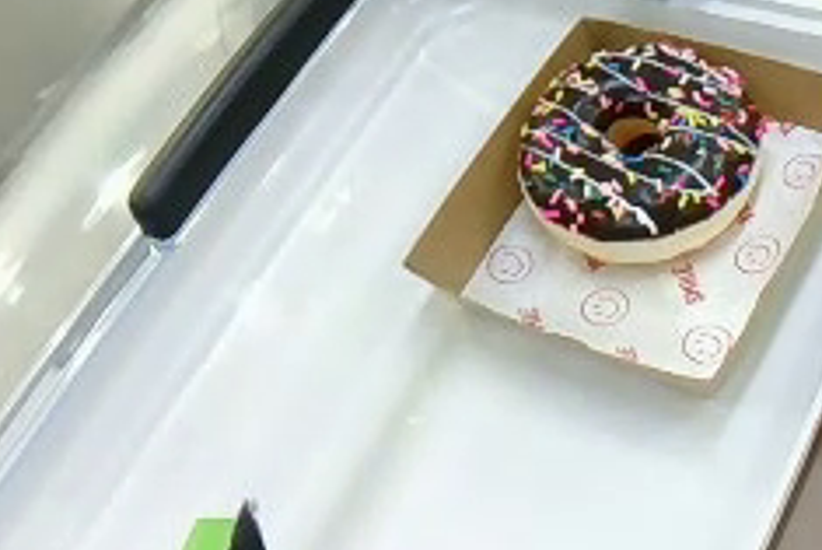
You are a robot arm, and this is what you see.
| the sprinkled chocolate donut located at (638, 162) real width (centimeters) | 9 |
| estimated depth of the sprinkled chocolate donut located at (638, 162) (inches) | 19 |
